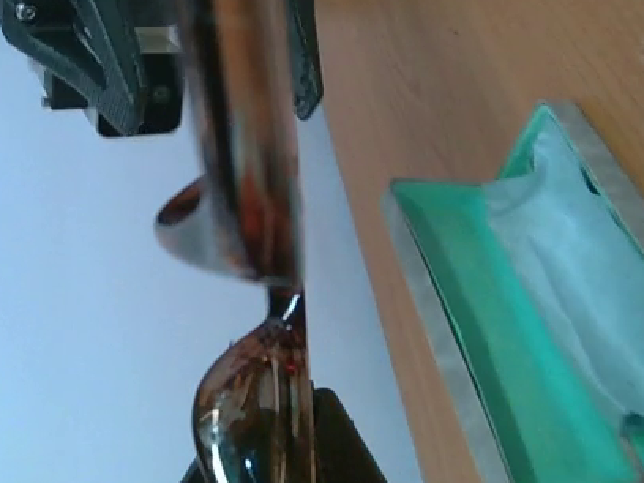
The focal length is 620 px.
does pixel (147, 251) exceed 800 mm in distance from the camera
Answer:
no
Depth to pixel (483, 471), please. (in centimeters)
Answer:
approximately 24.9 cm
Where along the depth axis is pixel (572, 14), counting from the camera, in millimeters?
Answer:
approximately 297 mm
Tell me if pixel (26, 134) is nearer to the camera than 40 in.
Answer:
yes
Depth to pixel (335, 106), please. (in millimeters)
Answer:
approximately 652 mm
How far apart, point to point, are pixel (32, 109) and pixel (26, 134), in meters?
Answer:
approximately 0.038 m
